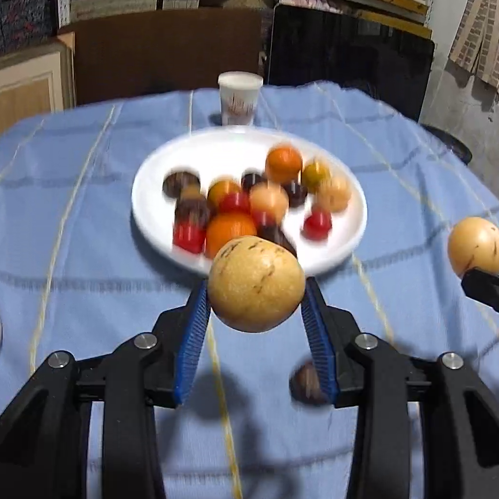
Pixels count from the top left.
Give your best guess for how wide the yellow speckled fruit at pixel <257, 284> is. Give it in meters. 0.035 m
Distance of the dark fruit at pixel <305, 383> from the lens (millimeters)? 183 mm
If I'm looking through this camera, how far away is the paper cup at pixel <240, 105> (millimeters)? 446 mm
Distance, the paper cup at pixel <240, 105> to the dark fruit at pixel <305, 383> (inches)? 15.7 in
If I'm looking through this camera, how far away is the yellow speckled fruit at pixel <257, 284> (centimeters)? 9.7 cm
